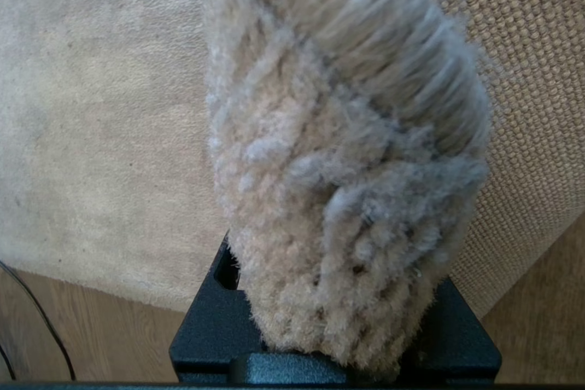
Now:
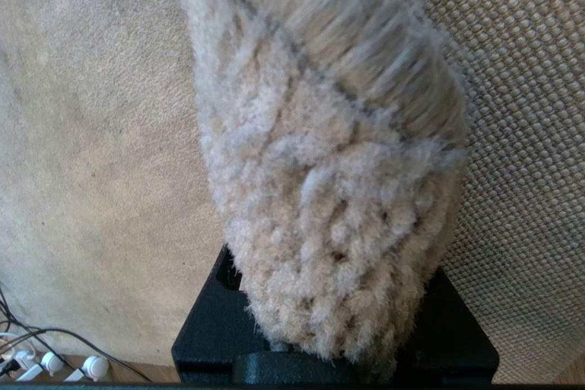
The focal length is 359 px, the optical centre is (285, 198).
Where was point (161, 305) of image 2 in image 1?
[85, 208]
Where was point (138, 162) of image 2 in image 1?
[127, 43]
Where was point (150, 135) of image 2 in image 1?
[152, 19]
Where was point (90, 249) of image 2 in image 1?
[29, 127]
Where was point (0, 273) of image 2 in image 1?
out of view
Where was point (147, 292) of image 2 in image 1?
[75, 190]
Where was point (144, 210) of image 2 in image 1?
[111, 97]
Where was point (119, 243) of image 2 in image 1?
[66, 128]
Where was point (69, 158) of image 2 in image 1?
[48, 20]
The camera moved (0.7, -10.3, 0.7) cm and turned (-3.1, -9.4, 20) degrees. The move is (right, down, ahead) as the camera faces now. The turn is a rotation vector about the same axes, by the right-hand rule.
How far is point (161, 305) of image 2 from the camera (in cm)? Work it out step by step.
In image 1: (85, 208)
Lens distortion: small
With the camera's turn undone = (85, 208) rotated by (3.1, 9.4, -20) degrees = (167, 242)
Shift in y = 242 - 305 = -63 px
Pixels from centre = 242 - 198 = 44 px
Depth = (focal length * move down - pixels from centre * move ahead) / shift = (359 * (-10.3) - 44 * 0.7) / (-63) = (-3697.7 - 30.8) / (-63) = -3728.5 / (-63) = 59.2 cm
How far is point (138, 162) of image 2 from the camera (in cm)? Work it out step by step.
In image 1: (127, 43)
Lens distortion: small
With the camera's turn undone = (127, 43) rotated by (3.1, 9.4, -20) degrees = (146, 82)
Shift in y = 82 - 162 = -80 px
Pixels from centre = 82 - 198 = -116 px
Depth = (focal length * move down - pixels from centre * move ahead) / shift = (359 * (-10.3) - (-116) * 0.7) / (-80) = (-3697.7 - (-81.2)) / (-80) = -3616.5 / (-80) = 45.2 cm
